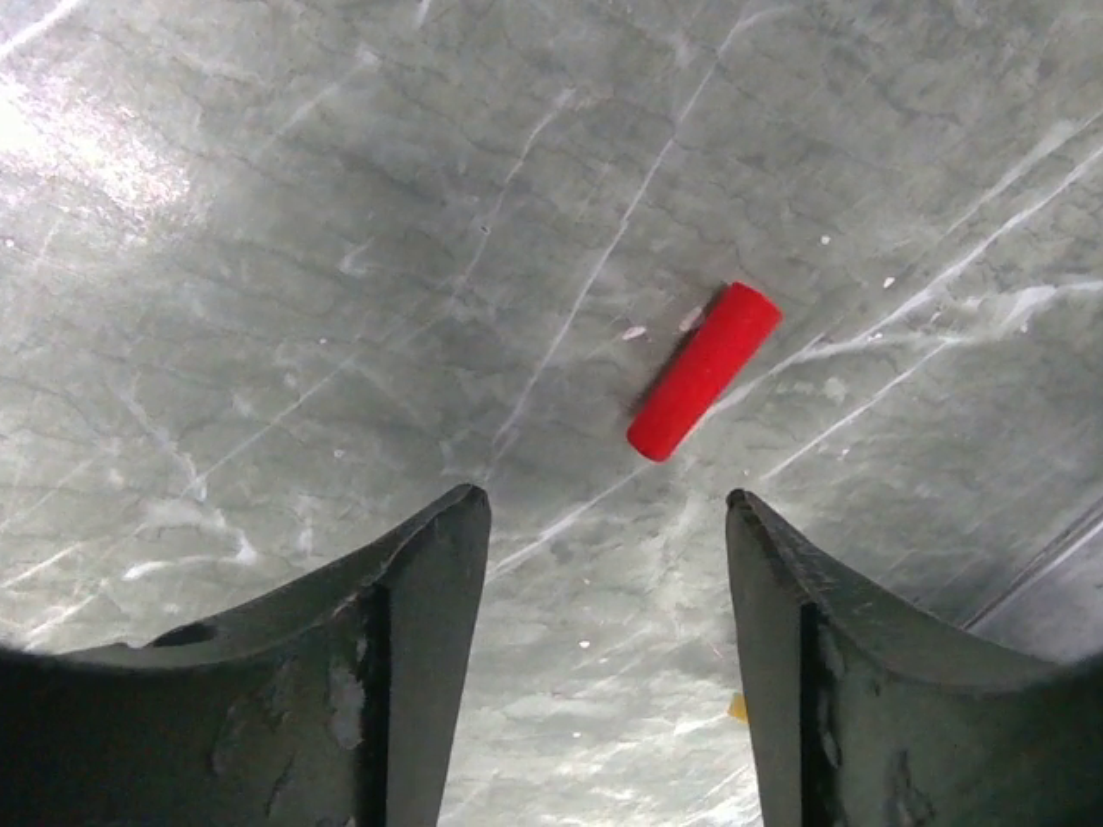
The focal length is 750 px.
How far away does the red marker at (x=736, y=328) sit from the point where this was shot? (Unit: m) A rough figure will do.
0.15 m
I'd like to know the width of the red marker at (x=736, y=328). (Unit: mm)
12 mm
